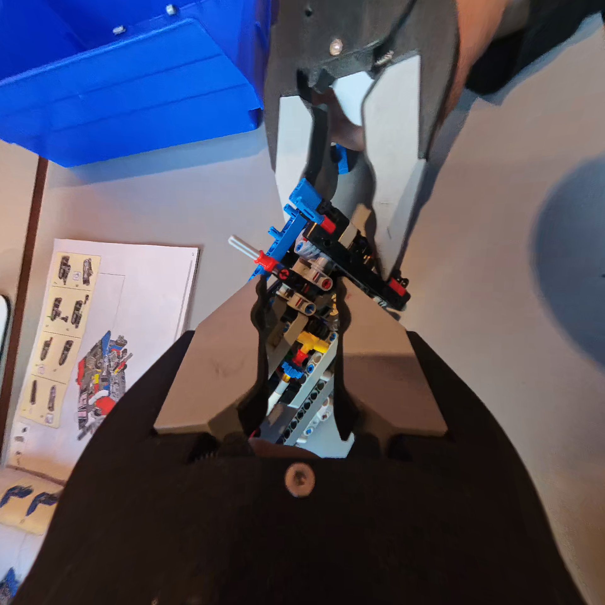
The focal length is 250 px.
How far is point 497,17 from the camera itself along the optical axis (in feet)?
0.473

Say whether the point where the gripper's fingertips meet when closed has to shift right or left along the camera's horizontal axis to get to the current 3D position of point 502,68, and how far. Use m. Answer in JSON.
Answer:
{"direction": "right", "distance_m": 0.159}

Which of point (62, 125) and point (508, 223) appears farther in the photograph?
point (62, 125)

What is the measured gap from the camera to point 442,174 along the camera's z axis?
0.669ft

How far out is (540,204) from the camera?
0.183 m

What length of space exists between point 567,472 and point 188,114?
1.302ft

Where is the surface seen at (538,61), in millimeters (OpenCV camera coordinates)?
(184, -187, 197)

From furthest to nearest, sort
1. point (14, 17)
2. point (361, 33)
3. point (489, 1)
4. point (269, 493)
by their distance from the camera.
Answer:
point (14, 17) → point (489, 1) → point (361, 33) → point (269, 493)

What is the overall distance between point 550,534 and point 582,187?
0.771ft

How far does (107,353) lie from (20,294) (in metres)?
0.167

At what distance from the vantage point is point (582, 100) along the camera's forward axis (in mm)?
185

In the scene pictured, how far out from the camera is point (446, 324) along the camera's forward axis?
188mm

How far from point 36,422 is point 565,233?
50.6cm

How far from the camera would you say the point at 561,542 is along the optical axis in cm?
15.4

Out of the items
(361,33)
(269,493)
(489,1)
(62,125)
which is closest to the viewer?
(269,493)

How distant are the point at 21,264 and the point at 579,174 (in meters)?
0.569

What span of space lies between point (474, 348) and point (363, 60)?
0.607 feet

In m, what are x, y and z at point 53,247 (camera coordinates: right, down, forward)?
(-0.303, -0.067, 0.309)

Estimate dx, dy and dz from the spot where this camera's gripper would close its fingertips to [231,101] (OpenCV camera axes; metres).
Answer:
(-0.062, -0.160, 0.068)

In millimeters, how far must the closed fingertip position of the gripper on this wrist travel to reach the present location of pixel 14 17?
450

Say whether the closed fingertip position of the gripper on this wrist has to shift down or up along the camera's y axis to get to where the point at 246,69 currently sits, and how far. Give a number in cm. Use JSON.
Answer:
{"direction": "up", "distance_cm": 17.5}

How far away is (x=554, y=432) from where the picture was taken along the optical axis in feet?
0.532

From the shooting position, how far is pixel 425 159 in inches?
4.67

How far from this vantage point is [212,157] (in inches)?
10.49

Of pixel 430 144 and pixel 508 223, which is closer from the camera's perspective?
pixel 430 144

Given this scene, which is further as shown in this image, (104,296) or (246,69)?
(104,296)

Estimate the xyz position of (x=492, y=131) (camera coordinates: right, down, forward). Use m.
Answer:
(0.149, -0.134, 0.199)
